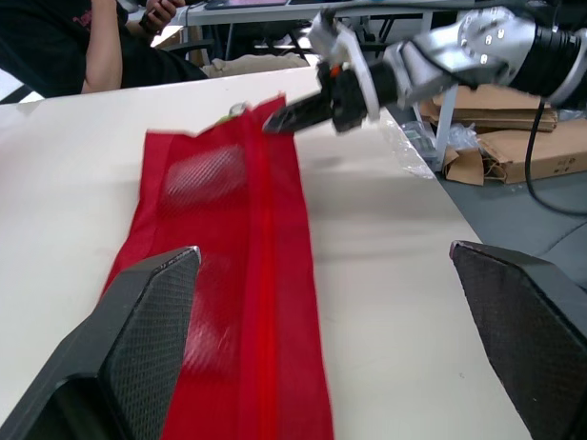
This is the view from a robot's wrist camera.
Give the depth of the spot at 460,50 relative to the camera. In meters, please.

I'd estimate 0.323m.

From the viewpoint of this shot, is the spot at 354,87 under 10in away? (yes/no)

no

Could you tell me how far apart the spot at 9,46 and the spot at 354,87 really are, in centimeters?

I'd say 85.6cm.

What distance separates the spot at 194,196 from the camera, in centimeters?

About 36.5cm.

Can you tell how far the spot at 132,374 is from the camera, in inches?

About 2.5in.

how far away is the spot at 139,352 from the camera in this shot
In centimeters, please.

It's 6.5cm away.

